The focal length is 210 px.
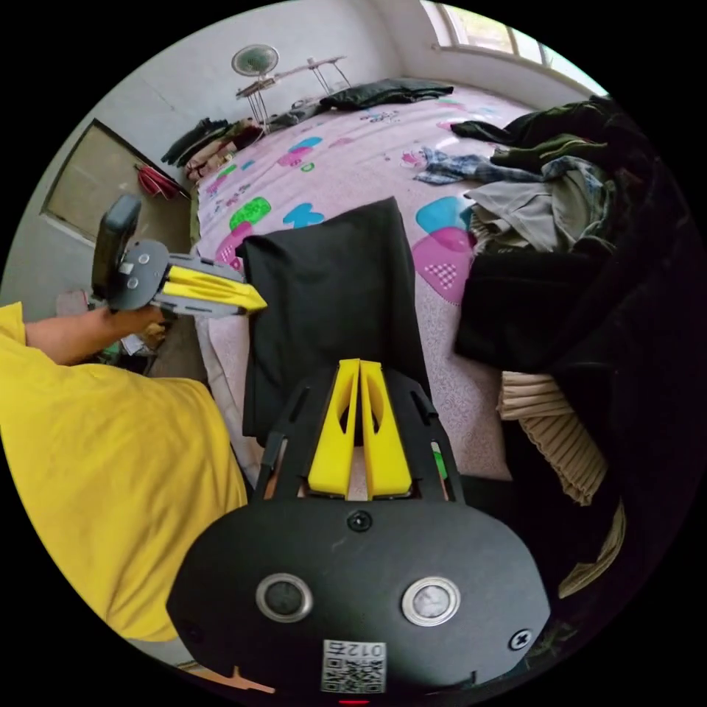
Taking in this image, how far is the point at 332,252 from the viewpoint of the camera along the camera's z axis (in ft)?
0.960

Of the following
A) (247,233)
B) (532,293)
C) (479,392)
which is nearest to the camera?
(532,293)

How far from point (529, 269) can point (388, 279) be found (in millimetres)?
183

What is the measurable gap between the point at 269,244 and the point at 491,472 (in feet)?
1.651

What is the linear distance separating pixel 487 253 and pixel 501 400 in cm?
20.4

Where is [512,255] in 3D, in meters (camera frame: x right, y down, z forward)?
(0.206, -0.137, 0.200)

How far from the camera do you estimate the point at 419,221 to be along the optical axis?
31.1 cm

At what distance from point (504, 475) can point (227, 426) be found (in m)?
0.451

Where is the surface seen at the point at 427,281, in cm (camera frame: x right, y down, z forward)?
(11.0, -12.0, 28.6)

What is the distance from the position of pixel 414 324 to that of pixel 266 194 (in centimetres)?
58.6

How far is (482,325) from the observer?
0.753 ft

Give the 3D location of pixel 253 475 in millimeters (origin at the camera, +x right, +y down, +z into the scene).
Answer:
(-173, 194, 293)

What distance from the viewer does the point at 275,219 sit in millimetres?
402

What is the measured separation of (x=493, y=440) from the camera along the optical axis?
223 millimetres

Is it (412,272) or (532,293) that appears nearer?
(532,293)

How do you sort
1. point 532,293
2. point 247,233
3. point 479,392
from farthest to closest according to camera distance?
point 247,233
point 479,392
point 532,293

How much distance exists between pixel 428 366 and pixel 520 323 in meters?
0.130

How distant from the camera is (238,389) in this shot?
325 millimetres

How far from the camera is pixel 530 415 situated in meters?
0.168

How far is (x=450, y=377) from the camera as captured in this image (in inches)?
10.00

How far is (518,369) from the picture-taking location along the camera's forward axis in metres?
0.191

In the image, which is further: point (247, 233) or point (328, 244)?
point (247, 233)
